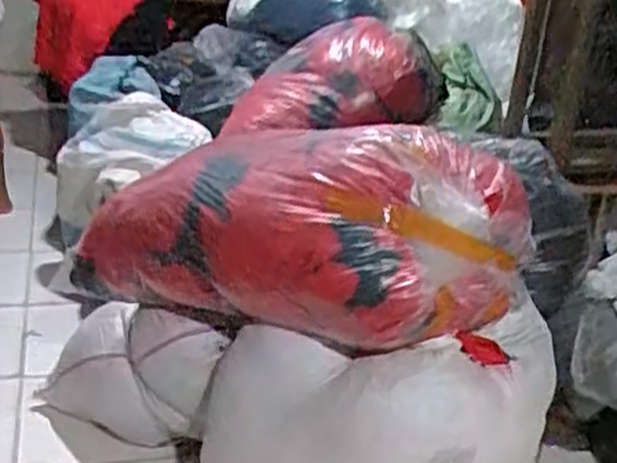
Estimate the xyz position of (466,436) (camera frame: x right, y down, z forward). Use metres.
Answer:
(0.282, 0.366, 1.487)

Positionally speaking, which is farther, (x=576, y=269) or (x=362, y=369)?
(x=576, y=269)

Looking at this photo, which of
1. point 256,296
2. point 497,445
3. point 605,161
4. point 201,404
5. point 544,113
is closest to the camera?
point 497,445

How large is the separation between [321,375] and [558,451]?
1.014m

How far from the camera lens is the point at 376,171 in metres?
1.546

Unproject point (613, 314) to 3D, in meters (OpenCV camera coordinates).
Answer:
(0.771, 0.211, 2.102)

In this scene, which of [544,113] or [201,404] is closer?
[201,404]

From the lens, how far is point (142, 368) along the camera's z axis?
2.015 m

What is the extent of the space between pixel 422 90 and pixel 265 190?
111.8 centimetres

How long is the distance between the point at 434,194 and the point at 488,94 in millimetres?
1163

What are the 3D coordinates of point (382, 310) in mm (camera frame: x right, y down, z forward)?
(131, 141, 1484)

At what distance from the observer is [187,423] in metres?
2.043

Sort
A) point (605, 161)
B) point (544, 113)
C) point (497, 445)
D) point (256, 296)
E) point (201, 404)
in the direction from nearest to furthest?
point (497, 445), point (256, 296), point (201, 404), point (605, 161), point (544, 113)

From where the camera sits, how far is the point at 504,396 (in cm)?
150.3

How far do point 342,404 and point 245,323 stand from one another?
28.5 cm

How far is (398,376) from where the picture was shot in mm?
1529

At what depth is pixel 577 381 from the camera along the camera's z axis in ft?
7.003

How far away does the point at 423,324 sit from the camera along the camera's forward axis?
58.91 inches

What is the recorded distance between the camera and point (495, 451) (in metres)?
1.499

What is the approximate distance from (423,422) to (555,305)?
0.699m

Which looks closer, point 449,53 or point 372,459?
point 372,459

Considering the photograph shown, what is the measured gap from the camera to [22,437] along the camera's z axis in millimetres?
2288

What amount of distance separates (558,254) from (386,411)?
2.181 feet
